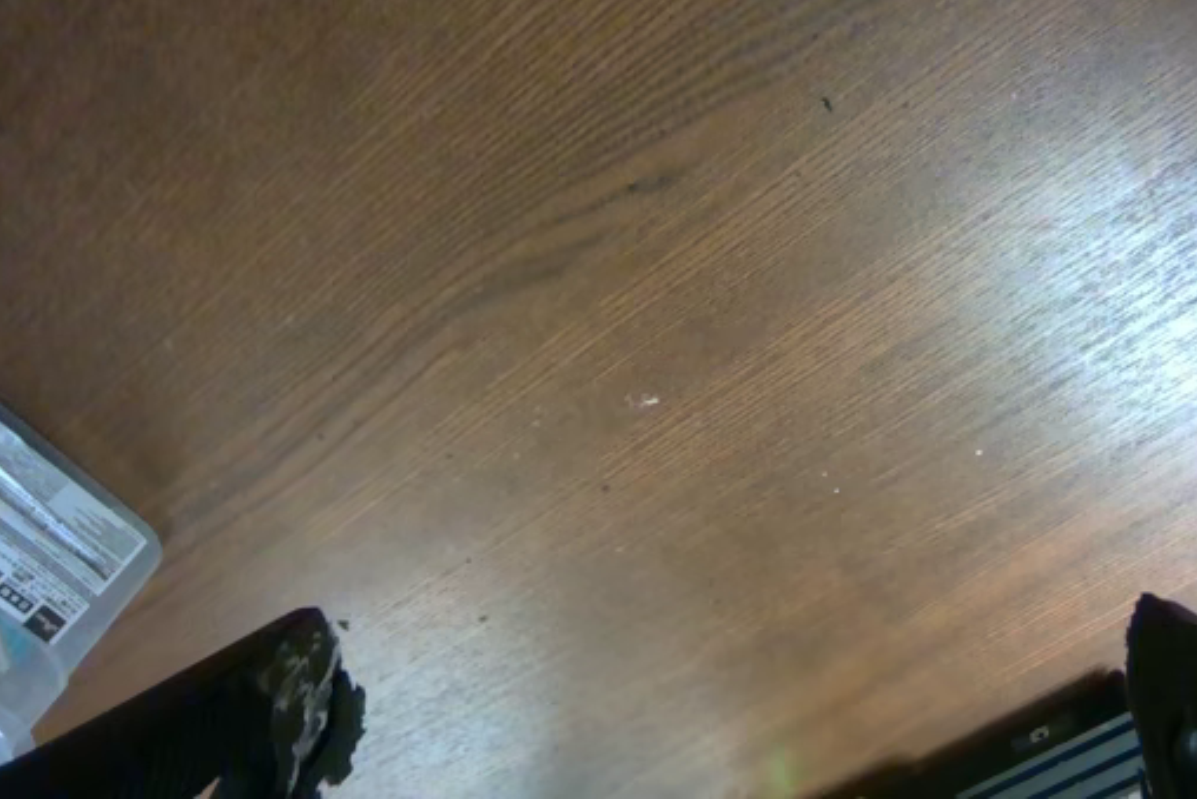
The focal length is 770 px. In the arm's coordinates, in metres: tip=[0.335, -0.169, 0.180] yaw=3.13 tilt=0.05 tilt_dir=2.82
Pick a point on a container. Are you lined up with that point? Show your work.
Container: at (57, 550)
Where the gripper would land: (681, 240)
Offset right in the image ≈ -0.222 m
Offset up in the image ≈ -0.099 m
Image right, in the arm's axes = (cos(yaw), sin(yaw)) = (cos(3.13), sin(3.13)) = (-1.000, 0.012)
Image up, in the arm's axes = (-sin(yaw), cos(yaw)) = (-0.012, -1.000)
Move = offset right · image right + offset up · image up = -0.222 · (-1.000, 0.012) + (-0.099) · (-0.012, -1.000) = (0.223, 0.096) m
Goal = tip + move = (0.335, -0.169) + (0.223, 0.096) = (0.558, -0.073) m
Length of the move = √(0.223² + 0.096²) = 0.243 m
Lined up (within 0.02 m)? 0.243 ≥ 0.02, so no
